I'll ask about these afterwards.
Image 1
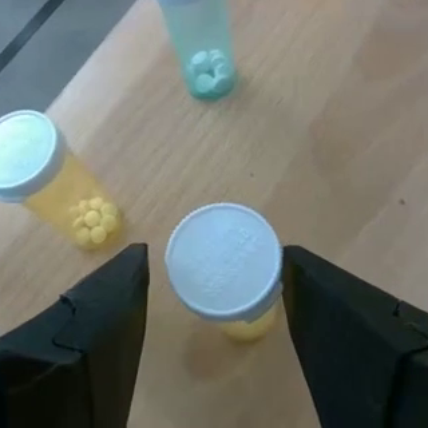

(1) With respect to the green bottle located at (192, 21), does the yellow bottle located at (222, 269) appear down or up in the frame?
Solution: down
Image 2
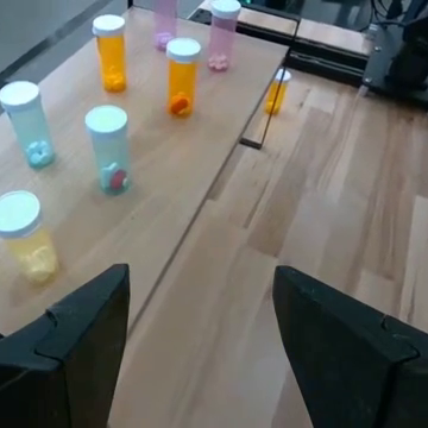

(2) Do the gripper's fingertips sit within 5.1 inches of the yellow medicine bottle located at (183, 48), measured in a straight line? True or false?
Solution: False
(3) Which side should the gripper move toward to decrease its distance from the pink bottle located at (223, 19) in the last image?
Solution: right
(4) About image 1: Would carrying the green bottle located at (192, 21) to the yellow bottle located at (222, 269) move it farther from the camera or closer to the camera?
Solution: closer
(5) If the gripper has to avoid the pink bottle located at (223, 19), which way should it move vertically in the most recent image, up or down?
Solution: down
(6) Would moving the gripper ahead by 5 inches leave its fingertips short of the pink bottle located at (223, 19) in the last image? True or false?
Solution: True
